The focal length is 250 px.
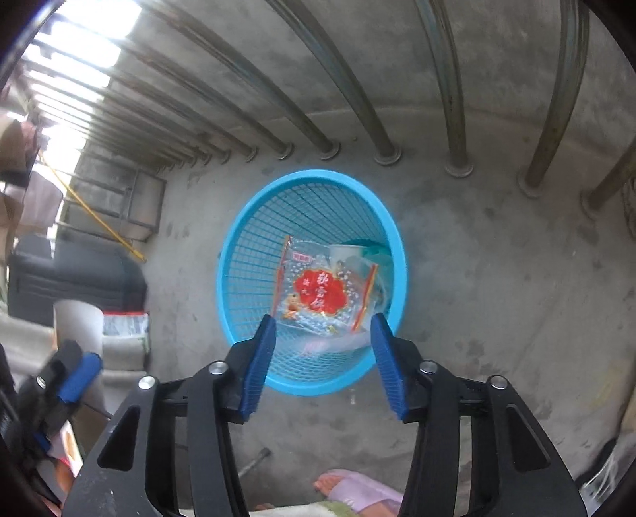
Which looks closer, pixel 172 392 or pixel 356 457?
pixel 172 392

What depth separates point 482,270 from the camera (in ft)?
1.20

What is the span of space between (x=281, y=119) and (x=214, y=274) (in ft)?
1.72

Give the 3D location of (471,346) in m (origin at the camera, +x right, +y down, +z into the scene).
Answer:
(0.254, 0.141, 0.354)

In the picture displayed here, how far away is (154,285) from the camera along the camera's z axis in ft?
3.06

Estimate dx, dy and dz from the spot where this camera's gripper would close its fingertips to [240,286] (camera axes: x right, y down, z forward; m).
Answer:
(-0.133, -0.003, 0.246)

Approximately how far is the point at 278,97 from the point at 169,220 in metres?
0.84

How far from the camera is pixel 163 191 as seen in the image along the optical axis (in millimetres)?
1044

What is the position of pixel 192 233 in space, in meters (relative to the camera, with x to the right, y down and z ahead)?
(-0.486, -0.115, 0.814)

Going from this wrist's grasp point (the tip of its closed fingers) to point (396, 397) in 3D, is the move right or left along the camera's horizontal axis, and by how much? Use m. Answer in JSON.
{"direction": "right", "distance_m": 0.023}

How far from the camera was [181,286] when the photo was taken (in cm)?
79.8

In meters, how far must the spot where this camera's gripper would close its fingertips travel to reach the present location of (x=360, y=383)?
0.37

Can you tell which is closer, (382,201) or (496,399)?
(496,399)

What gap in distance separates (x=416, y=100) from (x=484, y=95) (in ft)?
0.49

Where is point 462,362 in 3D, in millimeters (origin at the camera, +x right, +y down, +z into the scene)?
(240, 169, 356)

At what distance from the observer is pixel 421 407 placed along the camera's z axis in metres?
0.06

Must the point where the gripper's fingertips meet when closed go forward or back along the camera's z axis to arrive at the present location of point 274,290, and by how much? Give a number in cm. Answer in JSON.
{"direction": "forward", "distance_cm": 28.1}

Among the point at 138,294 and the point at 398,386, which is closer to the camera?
the point at 398,386

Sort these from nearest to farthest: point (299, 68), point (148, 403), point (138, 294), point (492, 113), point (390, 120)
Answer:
point (148, 403)
point (492, 113)
point (299, 68)
point (390, 120)
point (138, 294)

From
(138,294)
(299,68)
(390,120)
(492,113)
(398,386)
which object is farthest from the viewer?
(138,294)

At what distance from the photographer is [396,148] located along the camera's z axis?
0.48 meters

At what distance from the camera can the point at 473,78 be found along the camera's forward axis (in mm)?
269

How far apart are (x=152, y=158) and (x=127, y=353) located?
999 mm

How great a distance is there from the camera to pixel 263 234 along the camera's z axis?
391 mm

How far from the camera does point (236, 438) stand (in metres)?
0.57

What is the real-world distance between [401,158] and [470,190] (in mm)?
161

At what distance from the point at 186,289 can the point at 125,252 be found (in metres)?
0.82
